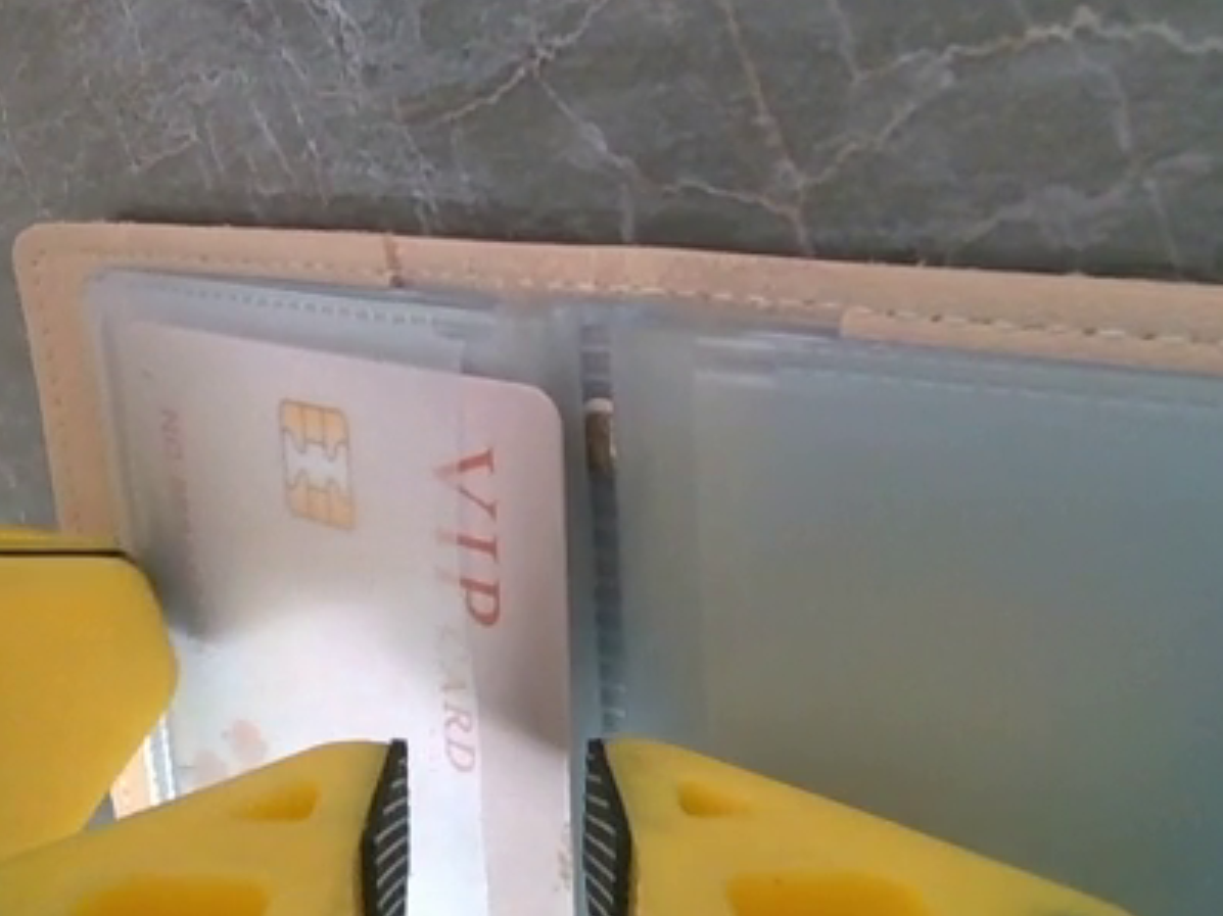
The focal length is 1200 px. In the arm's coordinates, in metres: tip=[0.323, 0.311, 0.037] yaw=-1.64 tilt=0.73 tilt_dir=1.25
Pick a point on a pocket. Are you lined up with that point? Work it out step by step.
Pocket: at (363, 537)
Spot straight below the gripper: (607, 711)
Offset right in the picture ≈ -0.029 m
Offset up in the picture ≈ 0.008 m
Picture right, in the arm's axes = (cos(yaw), sin(yaw)) = (cos(-1.64), sin(-1.64)) = (-0.069, -0.998)
Picture up, in the arm's axes = (-sin(yaw), cos(yaw)) = (0.998, -0.069)
Move = offset right × picture right + offset up × picture up = -0.029 × (-0.069, -0.998) + 0.008 × (0.998, -0.069) = (0.010, 0.028) m
Target = tip + move = (0.323, 0.311) + (0.010, 0.028) = (0.333, 0.339) m
Distance to move = √(0.010² + 0.028²) = 0.030 m
Lined up (within 0.02 m)? 0.030 ≥ 0.02, so no
